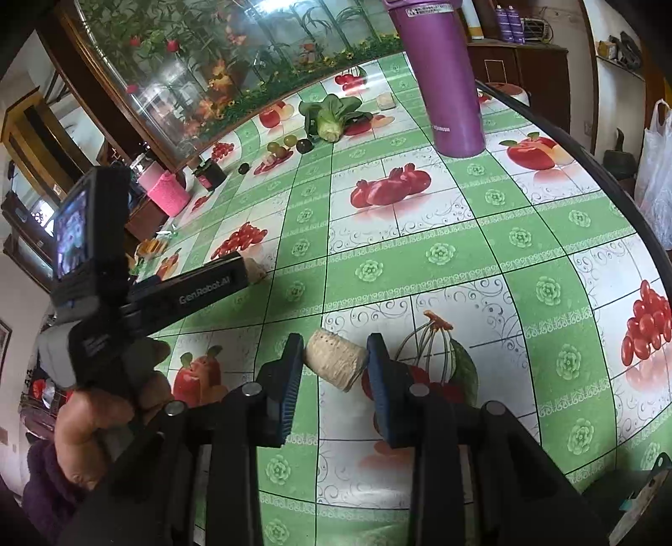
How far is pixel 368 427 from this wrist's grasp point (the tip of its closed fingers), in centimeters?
5.8

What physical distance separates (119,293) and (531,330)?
0.227 meters

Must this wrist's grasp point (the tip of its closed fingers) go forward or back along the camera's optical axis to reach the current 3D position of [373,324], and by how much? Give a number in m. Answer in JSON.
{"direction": "forward", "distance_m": 0.044}

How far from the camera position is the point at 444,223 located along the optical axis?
0.198 m

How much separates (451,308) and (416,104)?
391 millimetres

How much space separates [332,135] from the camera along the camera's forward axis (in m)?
0.365

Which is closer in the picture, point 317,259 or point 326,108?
point 317,259

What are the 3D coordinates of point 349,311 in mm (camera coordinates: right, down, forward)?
(12, 25, 188)

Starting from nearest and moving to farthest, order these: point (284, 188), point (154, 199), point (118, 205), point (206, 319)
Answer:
point (118, 205) < point (206, 319) < point (284, 188) < point (154, 199)

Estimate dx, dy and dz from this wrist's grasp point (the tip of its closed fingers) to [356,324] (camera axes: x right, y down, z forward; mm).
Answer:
(15, -3, 49)

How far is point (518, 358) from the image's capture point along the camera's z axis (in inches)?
4.59

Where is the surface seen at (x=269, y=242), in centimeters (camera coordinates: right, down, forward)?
(-7.1, -3.9, 28.4)

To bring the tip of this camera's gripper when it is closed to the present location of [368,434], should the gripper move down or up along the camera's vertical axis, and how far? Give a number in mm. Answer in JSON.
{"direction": "down", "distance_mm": 57}

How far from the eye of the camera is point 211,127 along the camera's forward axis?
1144 millimetres

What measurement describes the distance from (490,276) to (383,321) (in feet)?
0.269

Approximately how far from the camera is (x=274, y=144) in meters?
0.456

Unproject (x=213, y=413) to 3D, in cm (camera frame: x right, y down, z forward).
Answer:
(-3.8, 4.3, 6.7)

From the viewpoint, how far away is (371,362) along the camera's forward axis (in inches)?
3.87

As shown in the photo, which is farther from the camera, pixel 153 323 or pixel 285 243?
pixel 285 243

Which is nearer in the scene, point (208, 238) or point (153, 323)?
point (153, 323)

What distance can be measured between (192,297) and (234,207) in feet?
0.991

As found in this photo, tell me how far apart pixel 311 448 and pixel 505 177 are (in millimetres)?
279

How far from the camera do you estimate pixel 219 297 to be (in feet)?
0.471

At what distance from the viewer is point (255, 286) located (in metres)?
0.252

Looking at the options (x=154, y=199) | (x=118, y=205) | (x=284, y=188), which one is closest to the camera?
(x=118, y=205)

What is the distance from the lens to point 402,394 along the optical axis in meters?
0.073
